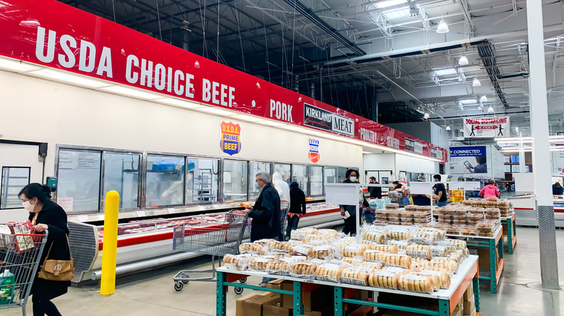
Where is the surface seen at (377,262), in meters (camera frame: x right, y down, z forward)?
(0.76, 0.83, 3.04)

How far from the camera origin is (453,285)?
2.67 m

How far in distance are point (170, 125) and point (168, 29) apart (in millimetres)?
7831

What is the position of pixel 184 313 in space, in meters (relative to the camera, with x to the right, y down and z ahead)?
(-1.08, 1.73, 4.24)

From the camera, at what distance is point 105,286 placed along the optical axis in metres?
4.81

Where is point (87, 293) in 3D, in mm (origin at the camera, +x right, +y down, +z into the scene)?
(-2477, 1739, 4867)

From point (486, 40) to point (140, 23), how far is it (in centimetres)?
1102

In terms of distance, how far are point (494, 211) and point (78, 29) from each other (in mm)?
6784

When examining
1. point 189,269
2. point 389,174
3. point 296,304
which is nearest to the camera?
point 296,304

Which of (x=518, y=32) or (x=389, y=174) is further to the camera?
(x=389, y=174)

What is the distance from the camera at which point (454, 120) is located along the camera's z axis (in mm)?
29828

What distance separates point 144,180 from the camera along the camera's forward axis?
21.2 ft

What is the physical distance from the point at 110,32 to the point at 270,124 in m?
4.54

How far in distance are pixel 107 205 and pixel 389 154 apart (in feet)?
51.7

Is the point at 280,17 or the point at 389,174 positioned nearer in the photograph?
the point at 280,17

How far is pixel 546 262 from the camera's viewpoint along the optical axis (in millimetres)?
5496

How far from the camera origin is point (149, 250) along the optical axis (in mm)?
5535

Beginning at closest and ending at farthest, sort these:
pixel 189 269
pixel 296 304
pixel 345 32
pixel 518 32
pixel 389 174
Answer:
pixel 296 304
pixel 189 269
pixel 518 32
pixel 345 32
pixel 389 174

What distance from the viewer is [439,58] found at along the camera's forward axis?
51.8 ft

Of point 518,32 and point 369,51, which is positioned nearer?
point 518,32

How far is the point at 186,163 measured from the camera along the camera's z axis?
7.28m

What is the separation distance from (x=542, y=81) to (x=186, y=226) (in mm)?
5498

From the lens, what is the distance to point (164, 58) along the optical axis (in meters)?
5.54
